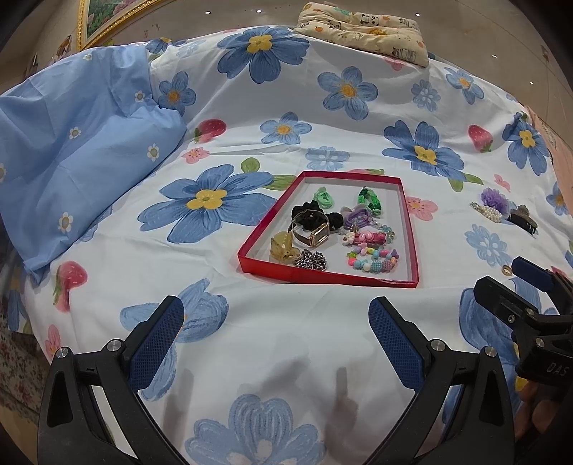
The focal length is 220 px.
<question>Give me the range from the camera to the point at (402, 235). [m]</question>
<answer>0.292 m</answer>
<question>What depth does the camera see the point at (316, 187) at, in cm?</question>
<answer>43.9 cm</answer>
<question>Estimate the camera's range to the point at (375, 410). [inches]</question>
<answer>4.1 in</answer>
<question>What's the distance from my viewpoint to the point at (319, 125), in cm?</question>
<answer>57.8 cm</answer>
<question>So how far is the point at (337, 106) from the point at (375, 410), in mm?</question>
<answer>664 mm</answer>
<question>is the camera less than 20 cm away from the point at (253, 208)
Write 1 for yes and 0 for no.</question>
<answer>0</answer>
